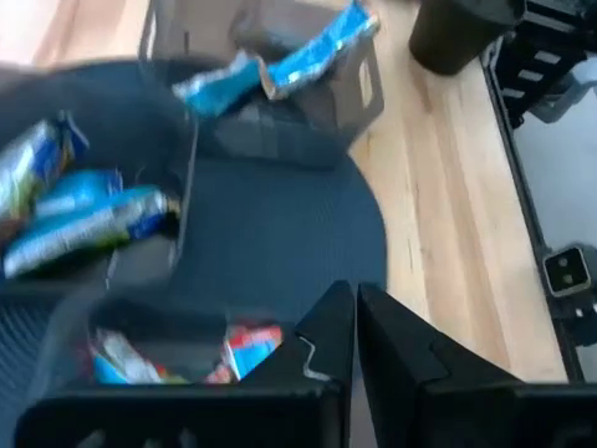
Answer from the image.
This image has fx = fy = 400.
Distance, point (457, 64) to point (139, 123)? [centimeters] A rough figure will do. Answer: 39 centimeters
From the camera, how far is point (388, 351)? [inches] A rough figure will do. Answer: 3 inches
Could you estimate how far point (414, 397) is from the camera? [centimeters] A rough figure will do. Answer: 6 centimeters
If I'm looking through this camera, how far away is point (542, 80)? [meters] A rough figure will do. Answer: 0.68 meters
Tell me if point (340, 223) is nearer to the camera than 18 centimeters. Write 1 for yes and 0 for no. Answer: 0
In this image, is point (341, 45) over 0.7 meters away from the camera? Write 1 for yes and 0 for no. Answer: 0
